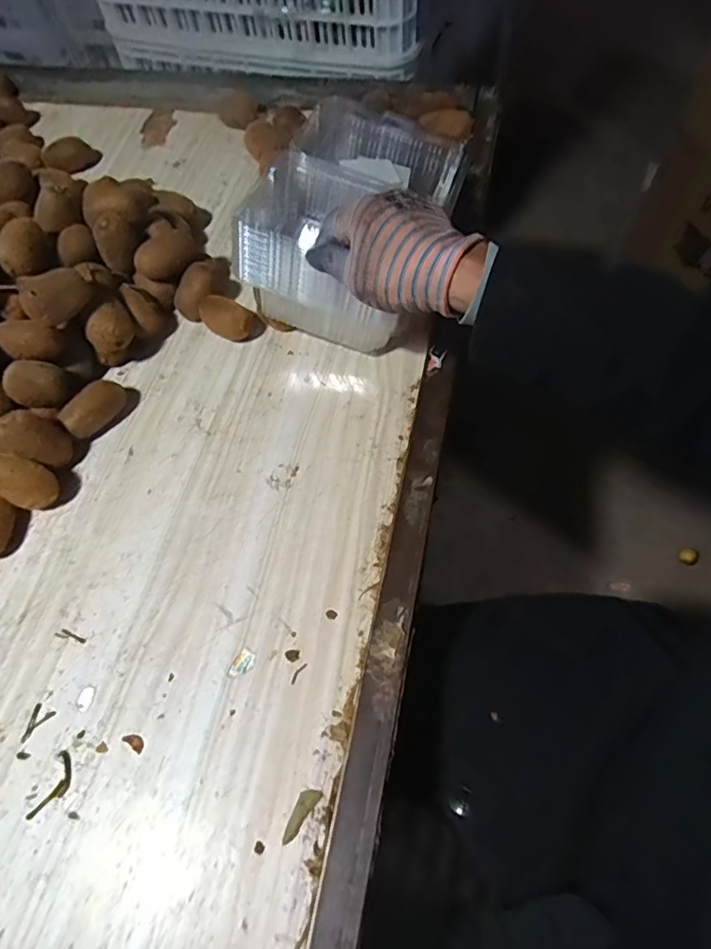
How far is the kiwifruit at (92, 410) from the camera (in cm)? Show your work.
Opposite edges: (69, 433), (122, 386)
True span ≈ 6.9 cm
Apparent span = √((122 - 69)² + (433 - 386)²) = 71 px
Focal length ≈ 540 px
Distance = focal length × true span / apparent span = 540 × 6.9 / 71 = 52.5 cm
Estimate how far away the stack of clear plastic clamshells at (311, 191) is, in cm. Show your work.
Opposite edges: (387, 112), (298, 331)
True span ≈ 23.6 cm
Apparent span = √((387 - 298)² + (331 - 112)²) = 236 px
Distance = focal length × true span / apparent span = 540 × 23.6 / 236 = 54.0 cm
